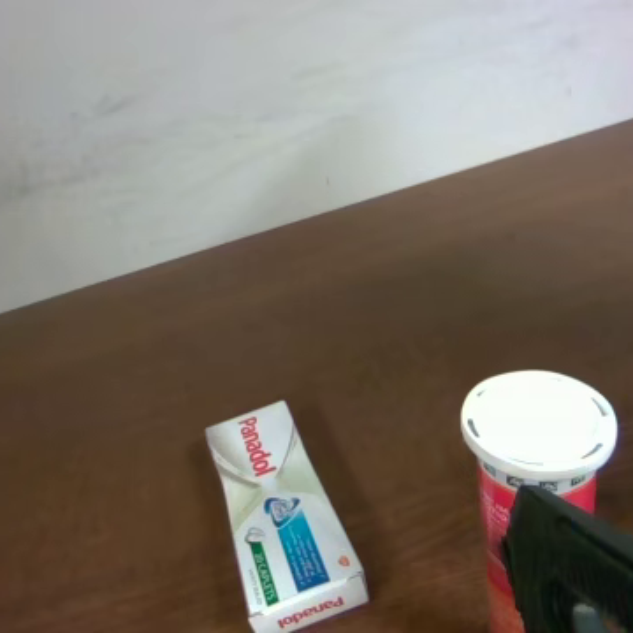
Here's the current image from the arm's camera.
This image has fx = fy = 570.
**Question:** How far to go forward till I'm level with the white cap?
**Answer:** 4.7 centimetres from the fingertips.

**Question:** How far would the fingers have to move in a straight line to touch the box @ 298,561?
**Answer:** My estimate: 17.1 centimetres.

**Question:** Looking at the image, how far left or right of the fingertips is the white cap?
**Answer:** Something like 7.7 centimetres right.

